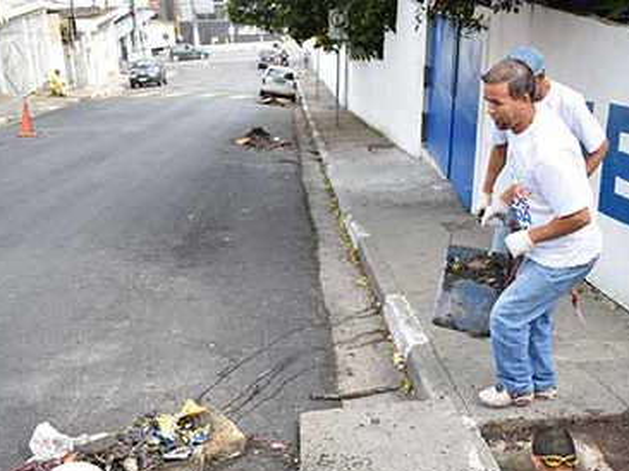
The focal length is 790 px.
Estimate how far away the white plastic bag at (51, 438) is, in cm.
417.6
